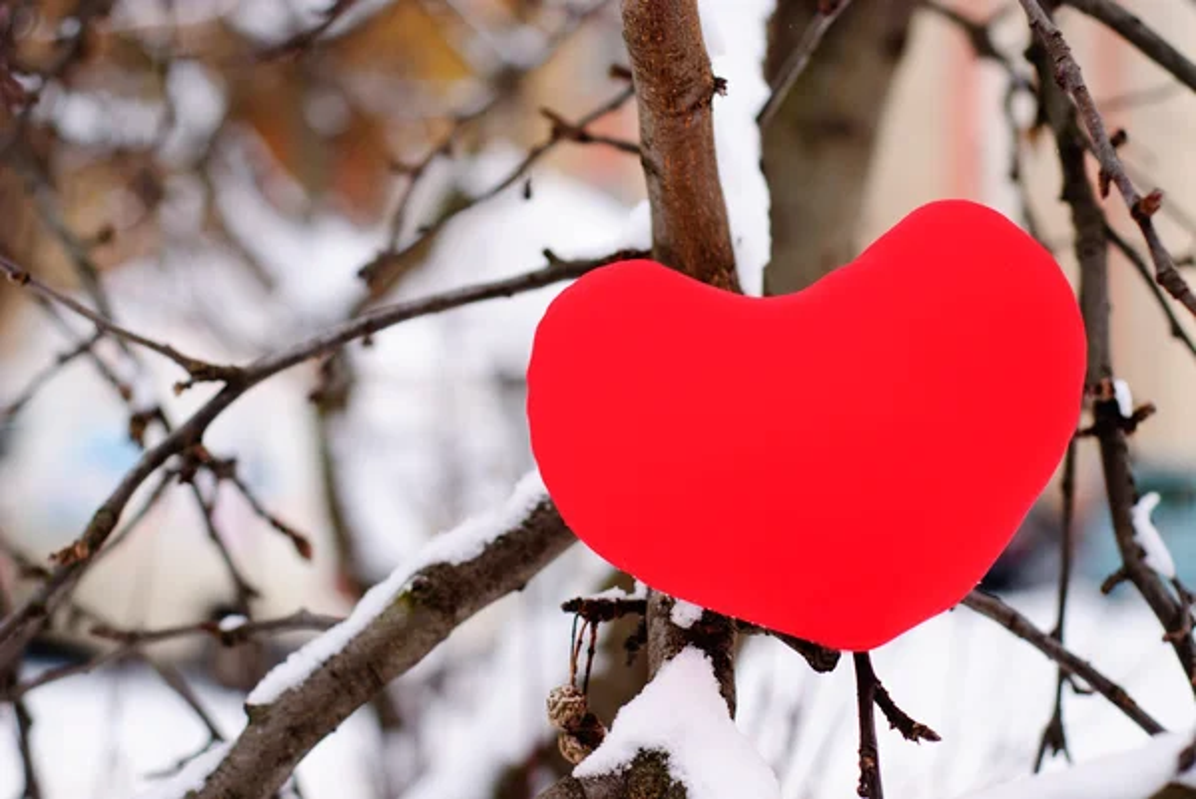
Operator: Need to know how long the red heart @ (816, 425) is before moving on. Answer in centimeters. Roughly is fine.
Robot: 29 cm, roughly.
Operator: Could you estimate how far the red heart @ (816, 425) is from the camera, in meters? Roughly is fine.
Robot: The depth is 0.90 m.
